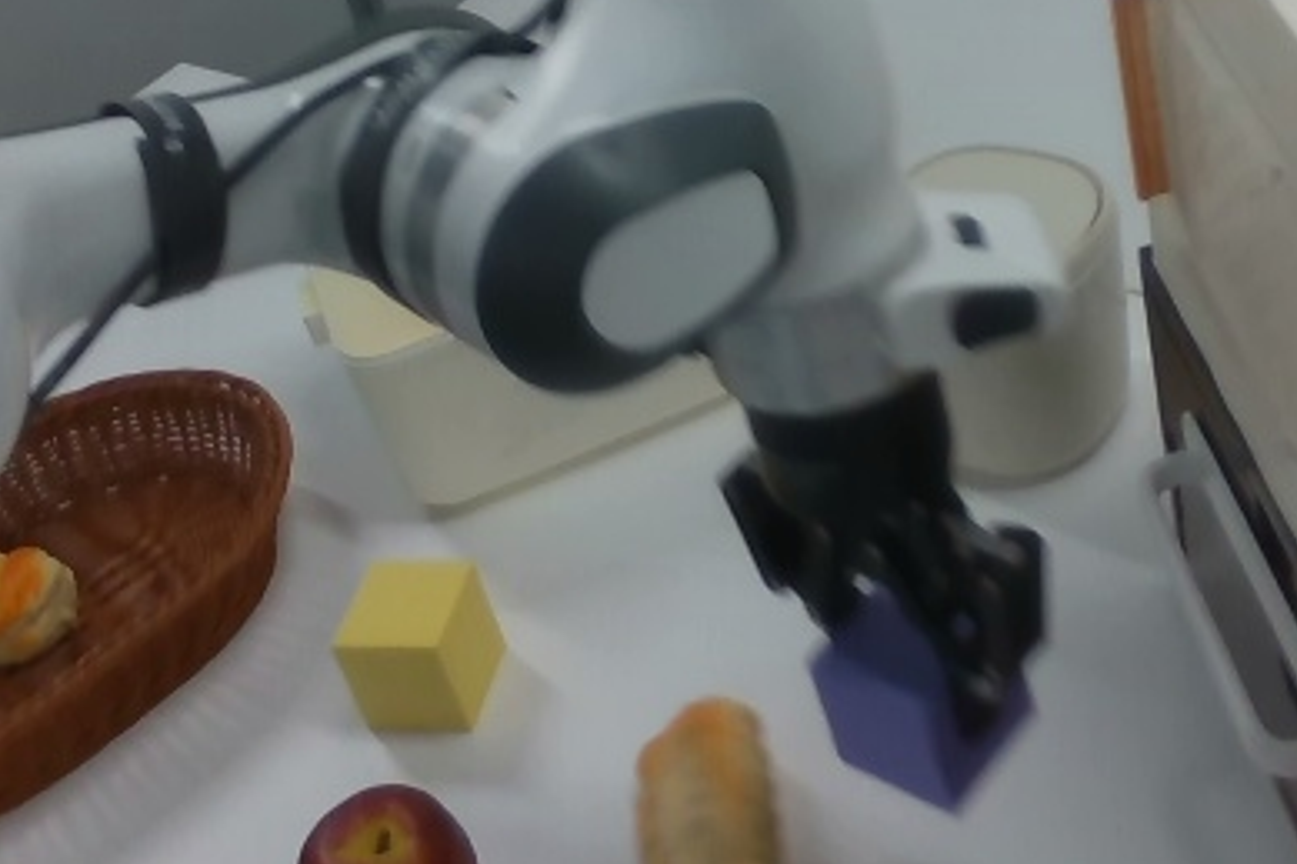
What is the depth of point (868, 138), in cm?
65.9
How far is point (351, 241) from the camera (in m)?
0.668
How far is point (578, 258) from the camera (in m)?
0.595
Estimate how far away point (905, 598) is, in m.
0.757
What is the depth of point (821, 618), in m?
0.813
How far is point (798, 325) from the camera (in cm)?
67.8
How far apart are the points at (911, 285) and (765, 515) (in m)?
0.162
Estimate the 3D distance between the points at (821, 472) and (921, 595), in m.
0.074
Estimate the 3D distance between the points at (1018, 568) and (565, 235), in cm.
23.7
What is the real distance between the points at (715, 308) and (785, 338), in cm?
6.4
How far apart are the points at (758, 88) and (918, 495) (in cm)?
18.2
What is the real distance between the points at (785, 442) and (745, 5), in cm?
17.6
